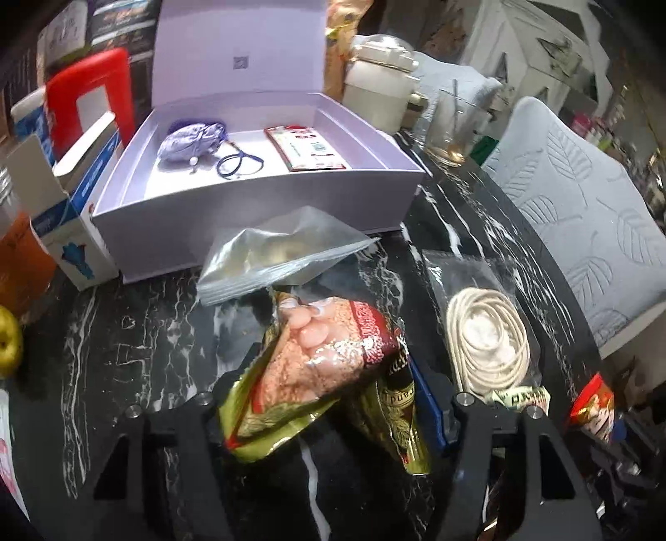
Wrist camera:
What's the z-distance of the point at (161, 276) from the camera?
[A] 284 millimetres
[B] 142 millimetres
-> [B] 142 millimetres
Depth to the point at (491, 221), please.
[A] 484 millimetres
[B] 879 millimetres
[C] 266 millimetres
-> [C] 266 millimetres
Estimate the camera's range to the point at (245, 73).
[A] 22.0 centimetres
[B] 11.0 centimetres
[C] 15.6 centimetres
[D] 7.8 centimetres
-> [A] 22.0 centimetres
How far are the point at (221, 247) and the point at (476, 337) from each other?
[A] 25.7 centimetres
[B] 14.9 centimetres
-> [B] 14.9 centimetres
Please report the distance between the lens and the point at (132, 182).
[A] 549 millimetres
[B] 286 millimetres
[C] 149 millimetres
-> [C] 149 millimetres
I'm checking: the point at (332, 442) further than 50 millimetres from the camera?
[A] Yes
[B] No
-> [A] Yes
